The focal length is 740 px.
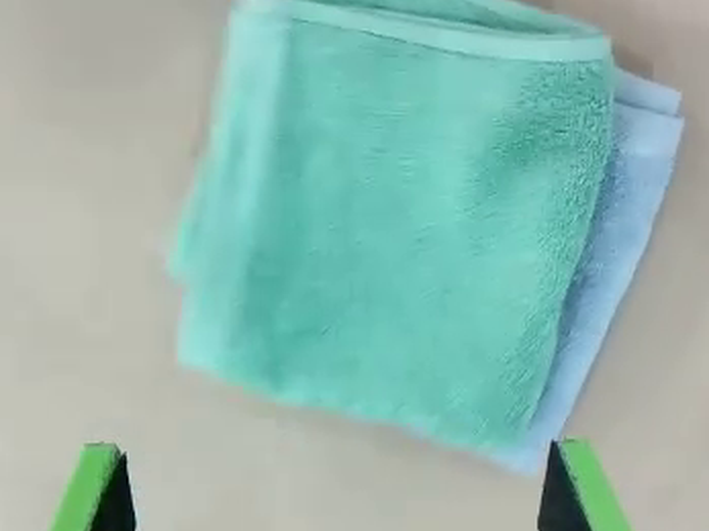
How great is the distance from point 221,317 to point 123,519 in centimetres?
19.9

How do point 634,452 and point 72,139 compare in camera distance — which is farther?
point 72,139

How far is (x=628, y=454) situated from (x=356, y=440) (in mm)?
139

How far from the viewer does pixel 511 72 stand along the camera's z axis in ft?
0.906

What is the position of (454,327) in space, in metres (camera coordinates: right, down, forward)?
(0.042, 0.026, 0.309)

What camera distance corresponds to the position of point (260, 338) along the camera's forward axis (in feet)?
1.064

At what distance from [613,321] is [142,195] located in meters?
0.247

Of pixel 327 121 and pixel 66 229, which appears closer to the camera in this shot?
pixel 327 121

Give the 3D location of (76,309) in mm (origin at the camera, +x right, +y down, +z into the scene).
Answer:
(-159, 25, 406)

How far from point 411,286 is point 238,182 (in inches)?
3.40

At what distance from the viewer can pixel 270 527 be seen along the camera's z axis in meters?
0.402

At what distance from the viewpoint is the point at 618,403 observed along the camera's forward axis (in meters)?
0.343

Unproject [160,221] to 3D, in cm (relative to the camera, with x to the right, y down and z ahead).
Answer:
(-10.2, -2.3, 38.1)

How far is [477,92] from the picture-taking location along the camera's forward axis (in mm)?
287

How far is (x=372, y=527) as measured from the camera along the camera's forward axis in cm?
38.6

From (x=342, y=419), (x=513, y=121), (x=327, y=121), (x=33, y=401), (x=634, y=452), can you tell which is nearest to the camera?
(x=513, y=121)

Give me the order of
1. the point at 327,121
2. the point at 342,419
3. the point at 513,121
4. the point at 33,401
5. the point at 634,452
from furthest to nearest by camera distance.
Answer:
the point at 33,401 > the point at 342,419 > the point at 634,452 > the point at 327,121 > the point at 513,121

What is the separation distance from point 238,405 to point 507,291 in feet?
0.551

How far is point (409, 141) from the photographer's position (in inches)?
12.02

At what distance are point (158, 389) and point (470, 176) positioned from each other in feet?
0.710

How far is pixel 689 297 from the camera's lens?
1.070 ft

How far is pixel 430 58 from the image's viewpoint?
29.3 cm

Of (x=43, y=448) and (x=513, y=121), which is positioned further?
(x=43, y=448)
